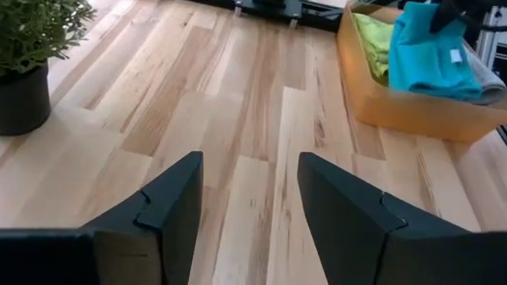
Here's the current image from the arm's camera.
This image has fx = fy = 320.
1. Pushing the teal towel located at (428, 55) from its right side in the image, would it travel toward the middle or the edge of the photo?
The middle.
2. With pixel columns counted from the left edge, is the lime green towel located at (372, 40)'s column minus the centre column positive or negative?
Positive.
